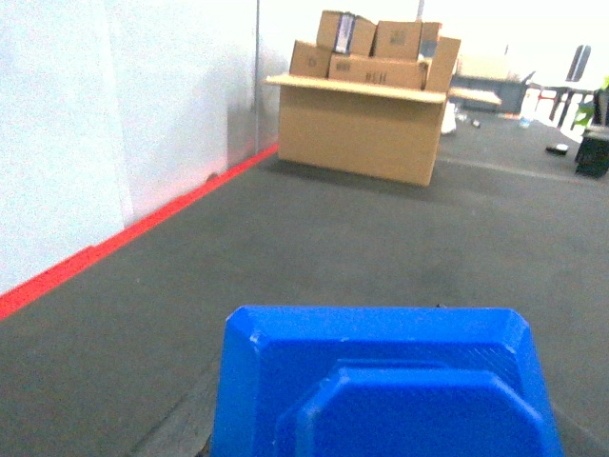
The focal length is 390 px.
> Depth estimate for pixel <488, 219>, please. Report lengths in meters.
0.916 meters
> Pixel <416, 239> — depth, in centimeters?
78.7 centimeters
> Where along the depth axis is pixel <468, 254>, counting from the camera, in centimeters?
74.9 centimeters
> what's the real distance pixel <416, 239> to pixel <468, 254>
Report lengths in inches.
4.1 inches
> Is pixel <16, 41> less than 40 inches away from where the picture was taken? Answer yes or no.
yes
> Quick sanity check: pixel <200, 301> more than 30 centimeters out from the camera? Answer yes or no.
yes
